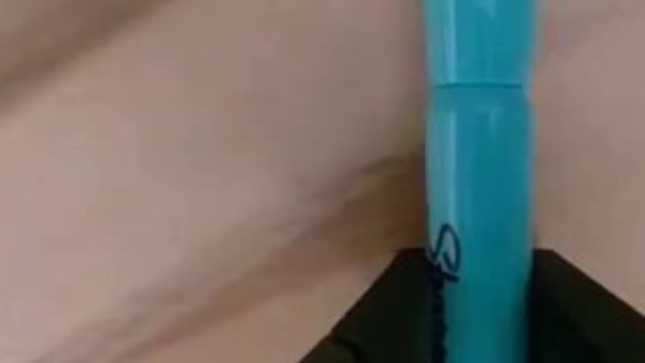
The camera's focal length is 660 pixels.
1. Give me the range from the camera to the surface at (49,293).
121 mm
2. Distance between the surface at (252,325) and the teal marker at (478,146) please
52 mm
3. What is the distance between the camera and the teal marker at (478,146)?
91 mm
4. Quick one: depth of the surface at (45,27)?
117 mm
5. how far away is the surface at (57,265) from the surface at (45,27)
40 mm
